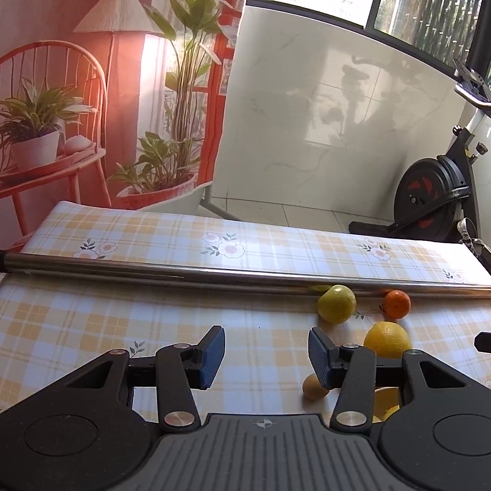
Q: Looking at the large yellow fruit near (336, 305), how wide is it, in meters?
A: Approx. 0.048 meters.
Q: The large yellow fruit near (336, 305) is how far from the camera, in meters?
A: Approx. 0.335 meters.
Q: What is the distance between the camera and the exercise bike near (436, 205), in meters?
A: Approx. 1.121 meters.
